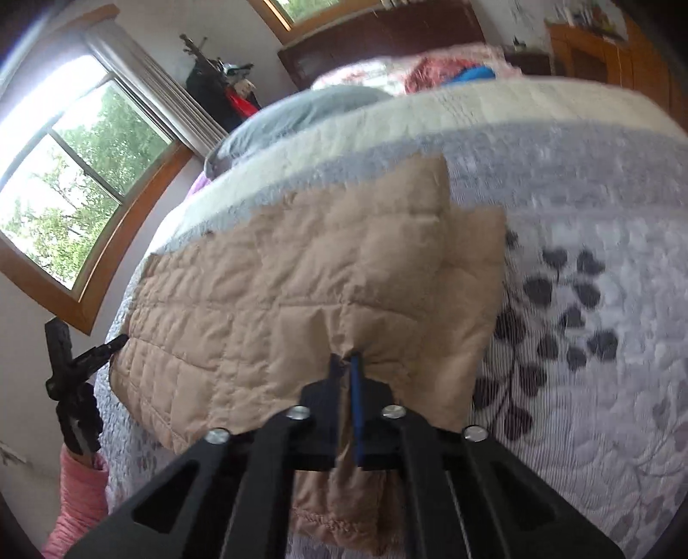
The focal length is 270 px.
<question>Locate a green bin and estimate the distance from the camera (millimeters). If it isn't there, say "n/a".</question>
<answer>n/a</answer>
